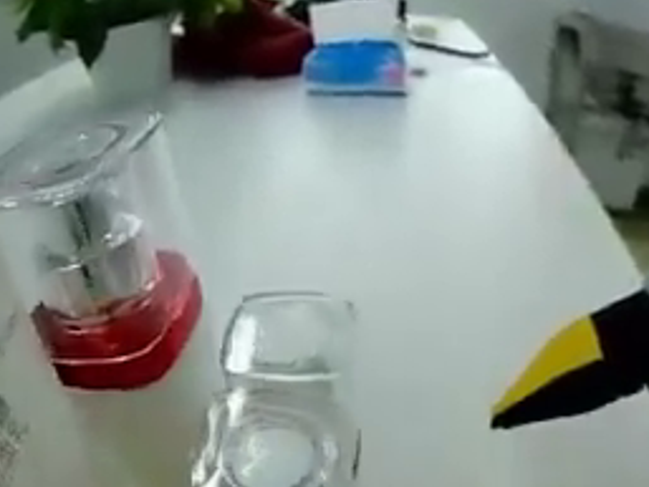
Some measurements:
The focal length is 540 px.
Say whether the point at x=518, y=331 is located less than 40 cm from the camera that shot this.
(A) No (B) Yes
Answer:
(B)
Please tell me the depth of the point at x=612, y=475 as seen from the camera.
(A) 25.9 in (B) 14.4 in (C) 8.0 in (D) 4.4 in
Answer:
(C)
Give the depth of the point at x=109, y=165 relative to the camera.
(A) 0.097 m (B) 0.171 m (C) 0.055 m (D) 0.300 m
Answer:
(A)
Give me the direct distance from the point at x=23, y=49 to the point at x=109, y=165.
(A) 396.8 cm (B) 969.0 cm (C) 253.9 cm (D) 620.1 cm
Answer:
(C)
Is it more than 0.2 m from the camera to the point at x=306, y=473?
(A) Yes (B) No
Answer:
(B)
